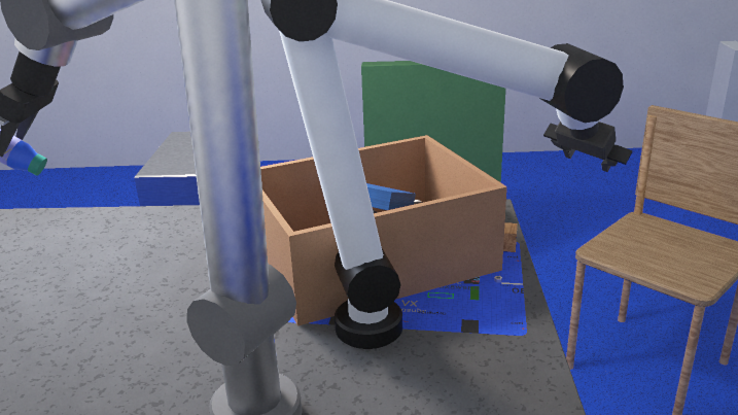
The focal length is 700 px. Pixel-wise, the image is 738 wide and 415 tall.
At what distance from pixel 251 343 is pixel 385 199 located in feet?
1.555

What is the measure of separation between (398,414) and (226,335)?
28.0 centimetres

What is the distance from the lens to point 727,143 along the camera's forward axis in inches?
86.60

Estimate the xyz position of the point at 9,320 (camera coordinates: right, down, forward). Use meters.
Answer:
(-0.624, 0.197, 1.216)

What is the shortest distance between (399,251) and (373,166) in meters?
0.301

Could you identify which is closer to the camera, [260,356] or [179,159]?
[260,356]

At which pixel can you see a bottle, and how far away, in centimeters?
(13, 152), 102.4 centimeters

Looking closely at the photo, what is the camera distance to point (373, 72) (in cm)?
267.1

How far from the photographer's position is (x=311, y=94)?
36.78 inches

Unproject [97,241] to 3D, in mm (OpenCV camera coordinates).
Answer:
(-570, 71, 1471)

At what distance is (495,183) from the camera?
4.093 feet

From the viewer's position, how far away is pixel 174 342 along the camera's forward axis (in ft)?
3.747

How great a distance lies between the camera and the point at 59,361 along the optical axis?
1106mm

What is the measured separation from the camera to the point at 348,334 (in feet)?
3.614

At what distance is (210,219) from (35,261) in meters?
0.779

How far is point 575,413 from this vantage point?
96.1cm

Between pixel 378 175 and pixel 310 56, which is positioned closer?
pixel 310 56

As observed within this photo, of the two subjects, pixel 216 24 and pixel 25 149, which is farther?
pixel 25 149
